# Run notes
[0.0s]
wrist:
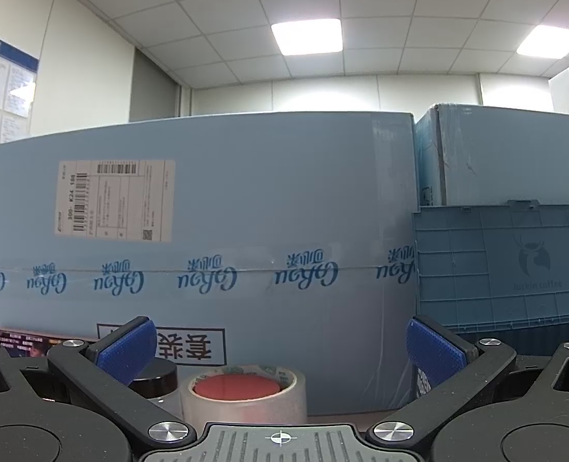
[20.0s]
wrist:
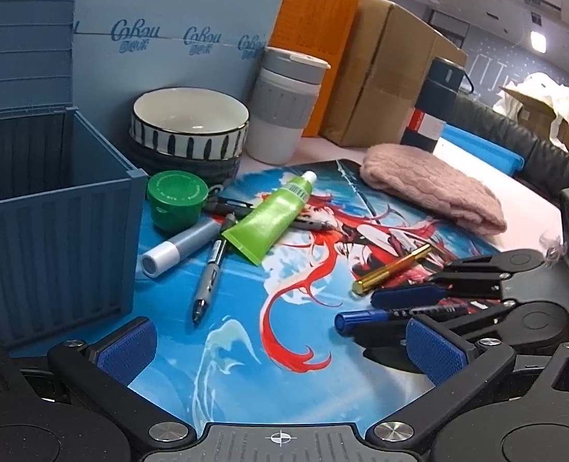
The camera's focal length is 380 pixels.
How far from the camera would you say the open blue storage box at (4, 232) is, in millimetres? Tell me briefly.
Maybe 134 mm.
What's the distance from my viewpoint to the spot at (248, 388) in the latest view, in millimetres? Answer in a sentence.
The camera is 206 mm from the spot at (248, 388) in the latest view.
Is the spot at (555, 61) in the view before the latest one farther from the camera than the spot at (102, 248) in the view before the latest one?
Yes.
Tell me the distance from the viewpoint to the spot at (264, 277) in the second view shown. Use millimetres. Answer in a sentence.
It's about 298 mm away.
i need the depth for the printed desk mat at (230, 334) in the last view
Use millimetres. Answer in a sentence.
I'd say 237 mm.
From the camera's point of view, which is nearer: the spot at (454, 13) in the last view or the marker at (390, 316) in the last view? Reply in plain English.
The marker at (390, 316) in the last view, by the look of it.
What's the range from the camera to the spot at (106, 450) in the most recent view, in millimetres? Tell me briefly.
About 52 mm from the camera.
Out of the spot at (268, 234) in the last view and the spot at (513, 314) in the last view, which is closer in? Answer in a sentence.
The spot at (513, 314) in the last view sits closer.
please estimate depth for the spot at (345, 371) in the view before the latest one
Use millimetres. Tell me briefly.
Estimated at 330 mm.
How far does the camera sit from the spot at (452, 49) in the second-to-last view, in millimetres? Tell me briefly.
3175 mm or so.
